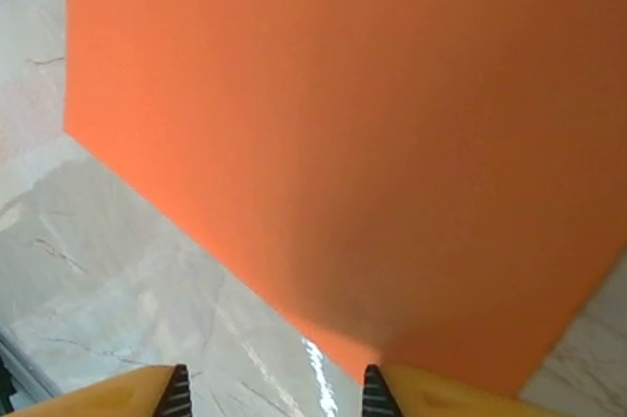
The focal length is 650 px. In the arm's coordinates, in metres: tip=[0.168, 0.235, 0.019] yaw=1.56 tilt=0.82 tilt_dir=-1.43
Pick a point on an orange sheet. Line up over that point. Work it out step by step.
Orange sheet: at (416, 12)
Where the gripper would land: (337, 346)
Gap right in the picture ≈ 0.007 m
Gap up in the picture ≈ 0.056 m
Picture right, in the arm's axes = (cos(yaw), sin(yaw)) = (cos(1.56), sin(1.56)) = (0.011, 1.000)
Picture up, in the arm's axes = (-sin(yaw), cos(yaw)) = (-1.000, 0.011)
Move = gap right × picture right + gap up × picture up = 0.007 × (0.011, 1.000) + 0.056 × (-1.000, 0.011) = (-0.056, 0.008) m
Target = tip + move = (0.168, 0.235) + (-0.056, 0.008) = (0.112, 0.243) m
Length of the move = √((-0.056)² + 0.008²) = 0.057 m
Lined up before moving (within 0.02 m)? 0.057 ≥ 0.02, so no
